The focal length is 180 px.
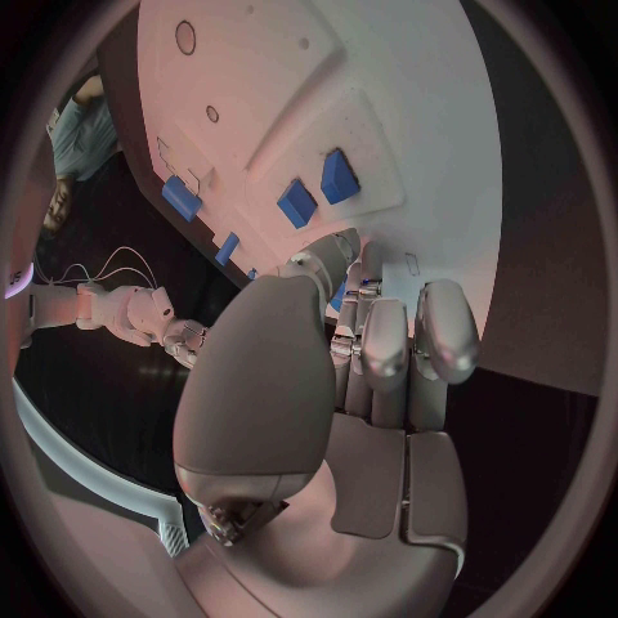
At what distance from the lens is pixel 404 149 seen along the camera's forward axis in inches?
2.42

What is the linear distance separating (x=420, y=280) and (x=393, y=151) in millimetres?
82

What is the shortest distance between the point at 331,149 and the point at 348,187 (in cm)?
1.9

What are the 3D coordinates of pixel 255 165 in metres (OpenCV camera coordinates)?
(-0.045, -0.093, 0.117)

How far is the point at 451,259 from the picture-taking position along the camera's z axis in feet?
0.29

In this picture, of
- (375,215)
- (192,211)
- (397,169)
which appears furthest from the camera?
(192,211)

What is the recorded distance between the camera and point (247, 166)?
0.387ft

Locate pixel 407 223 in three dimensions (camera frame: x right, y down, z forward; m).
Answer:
(0.058, -0.042, 0.091)

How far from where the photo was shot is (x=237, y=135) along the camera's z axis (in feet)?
0.30

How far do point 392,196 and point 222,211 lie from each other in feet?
0.72

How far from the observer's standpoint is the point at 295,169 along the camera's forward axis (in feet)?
0.32

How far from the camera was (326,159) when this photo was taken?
0.08m

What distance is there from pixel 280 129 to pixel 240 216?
0.13 metres

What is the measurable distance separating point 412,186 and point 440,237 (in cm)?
3.2

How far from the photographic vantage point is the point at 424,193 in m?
0.07

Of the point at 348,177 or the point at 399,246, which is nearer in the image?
the point at 348,177

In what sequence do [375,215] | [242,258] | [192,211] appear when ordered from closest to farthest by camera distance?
[375,215] → [192,211] → [242,258]

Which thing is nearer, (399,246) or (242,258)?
(399,246)

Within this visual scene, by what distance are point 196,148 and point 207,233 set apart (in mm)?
233

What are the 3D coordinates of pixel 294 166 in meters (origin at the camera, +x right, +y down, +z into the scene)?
(-0.011, -0.072, 0.095)

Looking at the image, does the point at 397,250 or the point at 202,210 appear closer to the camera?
the point at 397,250

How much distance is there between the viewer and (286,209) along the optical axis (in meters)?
0.10

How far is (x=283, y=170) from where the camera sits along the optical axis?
0.10 meters
